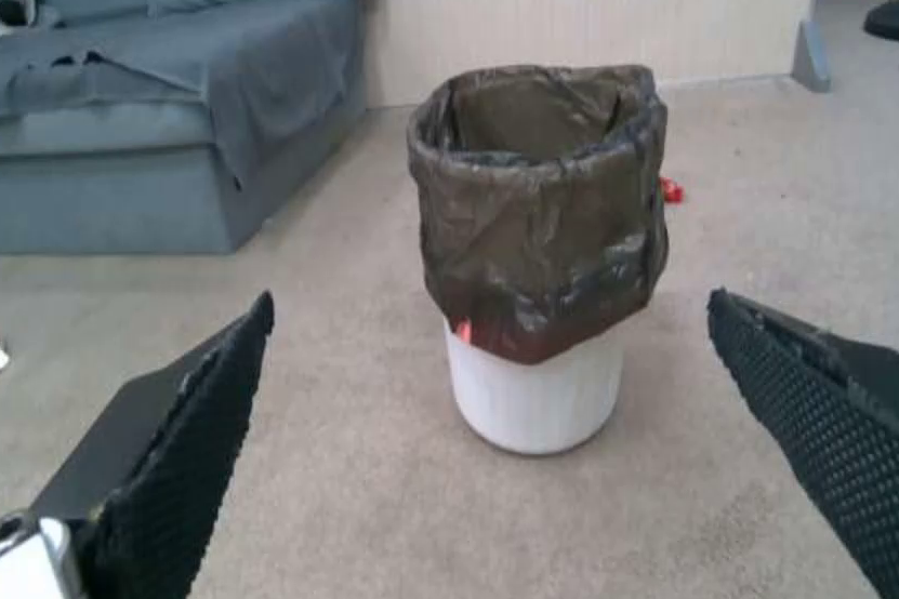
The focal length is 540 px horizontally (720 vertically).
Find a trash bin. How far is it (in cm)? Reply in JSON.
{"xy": [546, 266], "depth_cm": 45.9}
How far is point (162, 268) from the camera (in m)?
1.053
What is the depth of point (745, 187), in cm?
95.3
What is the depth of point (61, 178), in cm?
110.2
